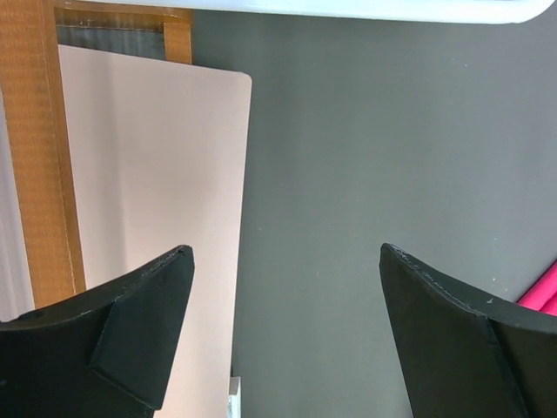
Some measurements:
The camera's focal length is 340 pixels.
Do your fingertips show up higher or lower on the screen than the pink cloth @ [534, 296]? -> In the image, the fingertips appear higher than the pink cloth @ [534, 296].
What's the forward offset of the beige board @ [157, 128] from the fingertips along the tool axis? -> The gripper's remaining advance to be level with the beige board is 0.128 m.
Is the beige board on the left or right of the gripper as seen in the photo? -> Measured against the claw, the beige board lies left.
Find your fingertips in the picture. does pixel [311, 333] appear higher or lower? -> Pixel [311, 333] is lower in the picture.
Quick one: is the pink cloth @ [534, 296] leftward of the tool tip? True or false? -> false
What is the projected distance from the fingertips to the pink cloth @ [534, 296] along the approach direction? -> Measured along the approach axis, the fingertips are short of the pink cloth @ [534, 296] by 0.086 m.
